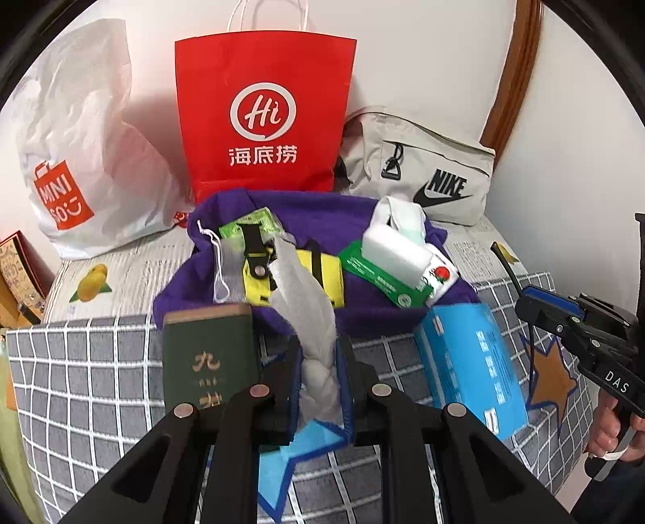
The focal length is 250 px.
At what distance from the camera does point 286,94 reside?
0.806 feet

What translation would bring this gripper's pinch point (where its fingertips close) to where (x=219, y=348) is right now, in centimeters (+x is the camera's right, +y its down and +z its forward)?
(-7.3, 1.6, 3.9)

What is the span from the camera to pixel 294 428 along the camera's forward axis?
0.226 ft

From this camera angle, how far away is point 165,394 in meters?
0.141

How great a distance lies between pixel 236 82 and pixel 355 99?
10.18 inches

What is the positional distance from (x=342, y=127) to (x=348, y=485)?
420 mm

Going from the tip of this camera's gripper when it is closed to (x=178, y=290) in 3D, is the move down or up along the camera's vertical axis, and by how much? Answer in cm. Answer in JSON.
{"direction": "up", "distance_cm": 2.5}

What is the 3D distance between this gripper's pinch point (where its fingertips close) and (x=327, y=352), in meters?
0.015

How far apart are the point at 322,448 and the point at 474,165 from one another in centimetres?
52.2

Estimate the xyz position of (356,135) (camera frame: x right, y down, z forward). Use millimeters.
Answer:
(65, -246, 366)

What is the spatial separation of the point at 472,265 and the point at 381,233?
21.9 cm

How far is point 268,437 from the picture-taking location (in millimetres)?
66

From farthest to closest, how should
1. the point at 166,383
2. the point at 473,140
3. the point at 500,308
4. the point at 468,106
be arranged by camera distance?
the point at 468,106 → the point at 473,140 → the point at 500,308 → the point at 166,383

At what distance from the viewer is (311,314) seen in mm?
114

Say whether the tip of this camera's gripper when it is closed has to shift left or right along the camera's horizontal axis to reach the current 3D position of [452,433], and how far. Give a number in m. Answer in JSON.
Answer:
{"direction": "right", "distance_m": 0.040}

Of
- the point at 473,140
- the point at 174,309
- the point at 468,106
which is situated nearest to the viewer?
the point at 174,309

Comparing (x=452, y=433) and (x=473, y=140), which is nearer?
(x=452, y=433)

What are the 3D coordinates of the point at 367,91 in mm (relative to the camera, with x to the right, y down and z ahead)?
(95, -363, 369)

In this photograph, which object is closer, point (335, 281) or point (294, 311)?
point (294, 311)

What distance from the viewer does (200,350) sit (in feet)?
0.541

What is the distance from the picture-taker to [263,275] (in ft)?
0.811

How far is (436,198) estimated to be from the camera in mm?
383

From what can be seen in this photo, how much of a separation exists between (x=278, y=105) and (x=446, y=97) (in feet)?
1.391

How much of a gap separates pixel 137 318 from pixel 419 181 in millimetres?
442

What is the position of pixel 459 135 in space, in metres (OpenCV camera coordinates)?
(0.268, -0.275, 0.356)

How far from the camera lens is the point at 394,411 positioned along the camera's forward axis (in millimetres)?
67

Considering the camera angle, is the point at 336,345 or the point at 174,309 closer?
the point at 336,345
